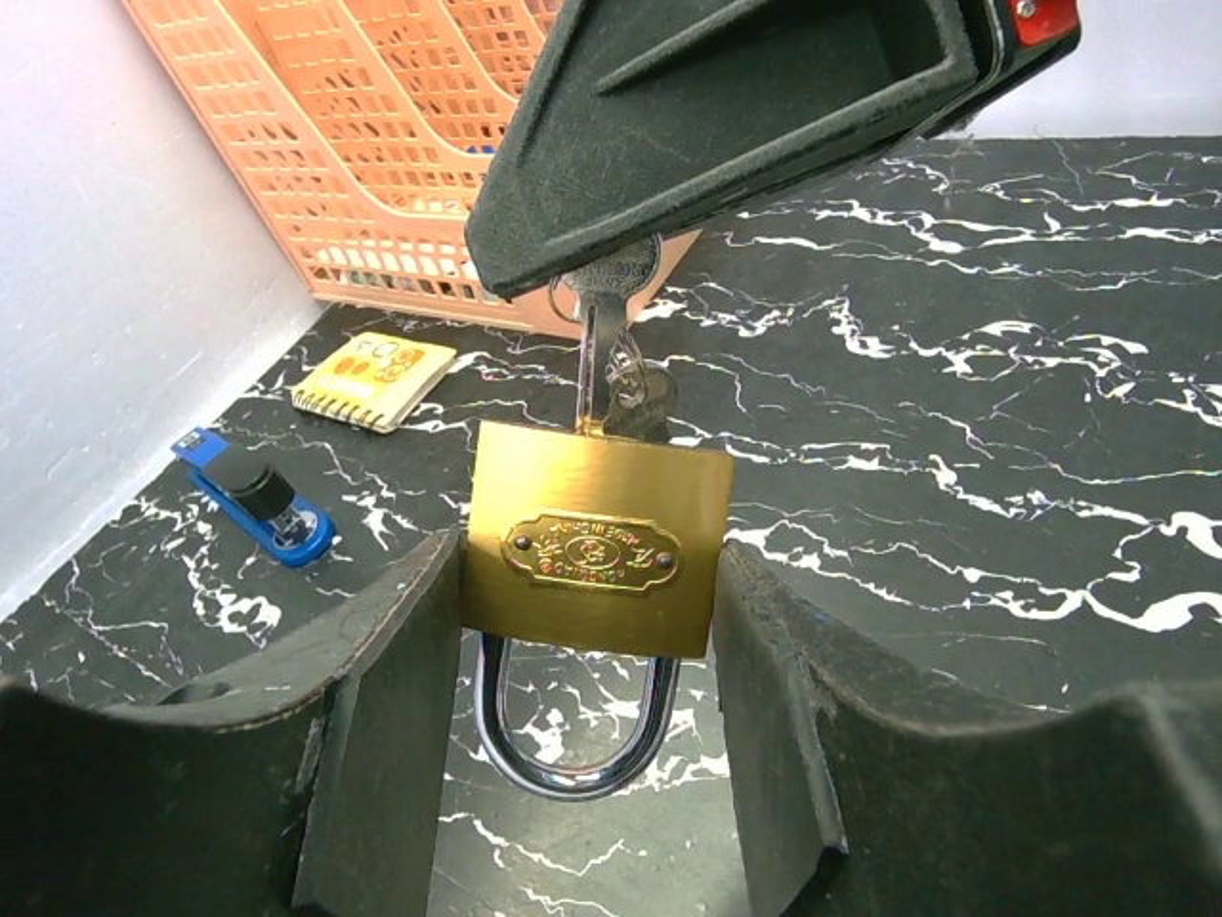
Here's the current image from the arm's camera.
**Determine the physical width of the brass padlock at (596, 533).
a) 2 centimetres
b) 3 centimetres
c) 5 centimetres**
c) 5 centimetres

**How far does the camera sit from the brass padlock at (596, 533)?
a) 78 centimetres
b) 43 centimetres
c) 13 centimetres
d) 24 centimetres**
c) 13 centimetres

